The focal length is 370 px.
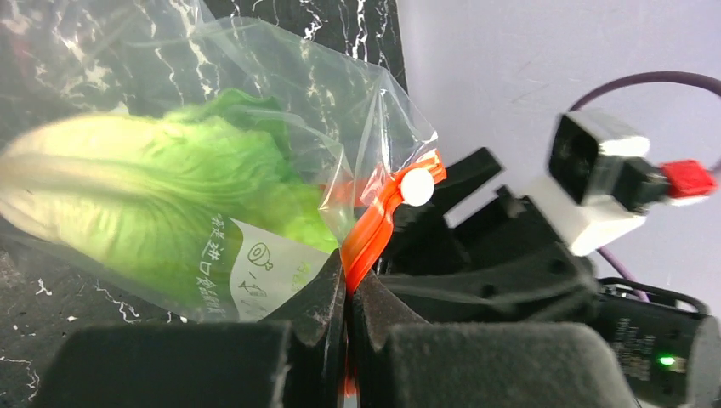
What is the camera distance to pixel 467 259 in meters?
0.216

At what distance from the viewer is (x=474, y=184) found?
0.242m

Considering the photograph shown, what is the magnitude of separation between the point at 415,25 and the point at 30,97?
0.587 meters

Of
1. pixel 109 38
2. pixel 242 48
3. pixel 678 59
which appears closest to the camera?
pixel 109 38

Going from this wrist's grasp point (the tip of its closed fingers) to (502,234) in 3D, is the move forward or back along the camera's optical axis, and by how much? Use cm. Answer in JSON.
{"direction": "forward", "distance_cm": 6.2}

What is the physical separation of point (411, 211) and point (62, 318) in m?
0.294

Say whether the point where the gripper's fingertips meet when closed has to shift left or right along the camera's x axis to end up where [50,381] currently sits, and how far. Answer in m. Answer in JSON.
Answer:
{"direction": "left", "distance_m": 0.024}

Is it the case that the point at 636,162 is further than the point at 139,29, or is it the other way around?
the point at 139,29

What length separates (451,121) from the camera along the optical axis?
70.5 cm

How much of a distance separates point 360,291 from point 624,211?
0.561ft

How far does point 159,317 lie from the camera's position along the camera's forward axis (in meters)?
0.360

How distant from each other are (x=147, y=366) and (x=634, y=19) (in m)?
0.664

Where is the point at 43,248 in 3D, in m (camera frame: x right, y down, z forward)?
(-0.239, 0.032, 0.279)

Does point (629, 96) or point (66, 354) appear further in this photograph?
point (629, 96)

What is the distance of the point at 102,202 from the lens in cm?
24.9

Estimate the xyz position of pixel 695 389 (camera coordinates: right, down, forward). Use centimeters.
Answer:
(16.8, 9.0, 17.9)

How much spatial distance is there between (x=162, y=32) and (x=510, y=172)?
1.927 ft

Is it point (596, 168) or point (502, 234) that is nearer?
point (596, 168)

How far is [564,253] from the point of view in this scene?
16.9cm

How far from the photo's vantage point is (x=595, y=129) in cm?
18.7

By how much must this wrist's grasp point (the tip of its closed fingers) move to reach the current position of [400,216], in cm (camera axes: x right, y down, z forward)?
(3.2, -1.3, 8.9)

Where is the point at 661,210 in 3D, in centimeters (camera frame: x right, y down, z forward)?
(48.3, 0.5, 56.9)

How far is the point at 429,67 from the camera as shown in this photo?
2.243 ft

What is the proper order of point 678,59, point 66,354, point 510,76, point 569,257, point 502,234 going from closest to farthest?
point 66,354 → point 569,257 → point 502,234 → point 678,59 → point 510,76

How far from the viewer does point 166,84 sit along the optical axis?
33.9cm

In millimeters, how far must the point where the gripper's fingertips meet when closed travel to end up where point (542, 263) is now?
93

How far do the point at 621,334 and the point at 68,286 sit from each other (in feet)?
1.281
